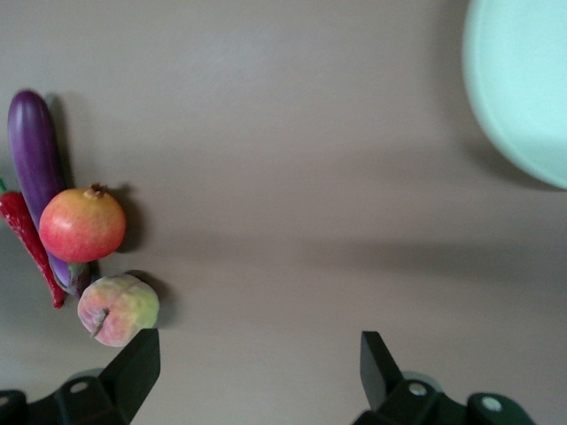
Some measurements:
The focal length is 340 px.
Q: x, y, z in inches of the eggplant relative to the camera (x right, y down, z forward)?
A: (-10.3, -3.0, 13.8)
